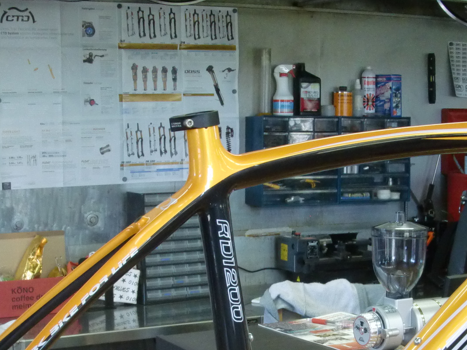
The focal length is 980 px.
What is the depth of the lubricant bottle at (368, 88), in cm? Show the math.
Opposite edges: (368, 67), (368, 115)
Actual size ~ 20.8 cm
Apparent size = 115 - 67 = 48 px
Distance = focal length * actual size / apparent size = 980 * 20.8 / 48 = 424.7 cm
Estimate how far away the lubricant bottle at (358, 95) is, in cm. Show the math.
Opposite edges: (358, 78), (358, 116)
Actual size ~ 16.3 cm
Apparent size = 116 - 78 = 38 px
Distance = focal length * actual size / apparent size = 980 * 16.3 / 38 = 420.4 cm
